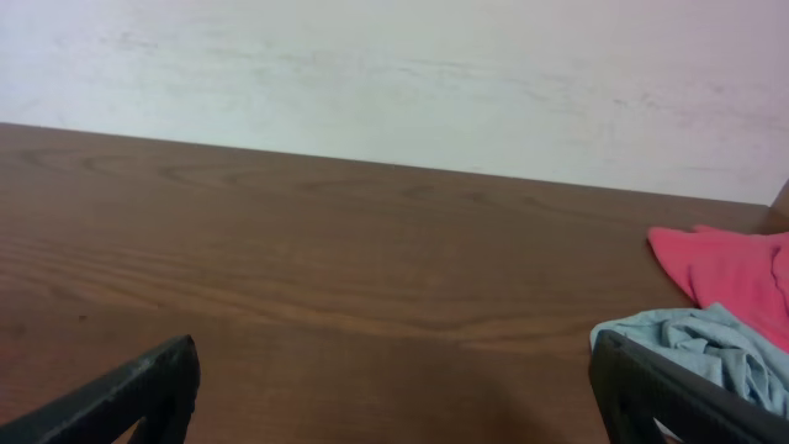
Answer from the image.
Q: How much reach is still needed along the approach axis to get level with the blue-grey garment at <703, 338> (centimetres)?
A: The blue-grey garment at <703, 338>: 16.2 cm.
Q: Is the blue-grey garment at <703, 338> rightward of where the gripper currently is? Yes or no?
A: Yes.
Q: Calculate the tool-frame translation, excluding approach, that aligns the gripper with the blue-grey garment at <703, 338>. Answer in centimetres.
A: Go 23.2 cm right and 13.2 cm down.
